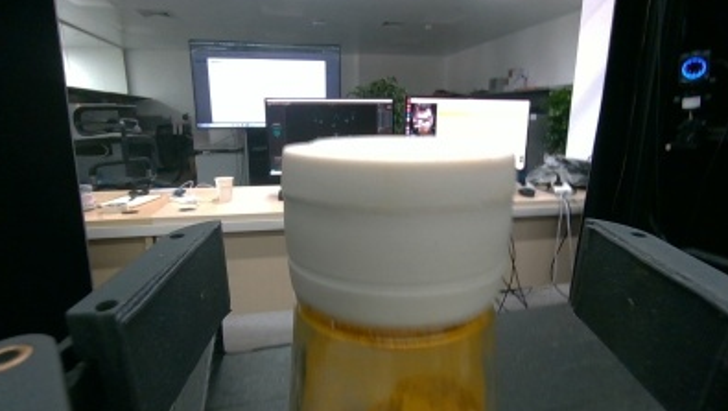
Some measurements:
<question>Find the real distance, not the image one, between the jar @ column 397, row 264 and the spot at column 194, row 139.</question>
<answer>distance from the jar @ column 397, row 264 to the spot at column 194, row 139 is roughly 4.25 m</answer>
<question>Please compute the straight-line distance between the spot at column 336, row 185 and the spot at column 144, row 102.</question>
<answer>The real-world distance between the spot at column 336, row 185 and the spot at column 144, row 102 is approximately 5.45 m.</answer>
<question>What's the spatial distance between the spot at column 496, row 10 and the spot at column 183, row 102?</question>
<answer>Between the spot at column 496, row 10 and the spot at column 183, row 102, the distance is 3.70 m.</answer>
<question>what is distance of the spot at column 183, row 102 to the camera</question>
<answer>The distance from the camera to the spot at column 183, row 102 is 4.86 m.</answer>
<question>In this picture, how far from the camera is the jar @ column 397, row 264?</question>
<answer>In this image, the depth of the jar @ column 397, row 264 is roughly 0.08 m.</answer>
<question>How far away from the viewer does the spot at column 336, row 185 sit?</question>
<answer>The spot at column 336, row 185 is at a depth of 0.08 m.</answer>
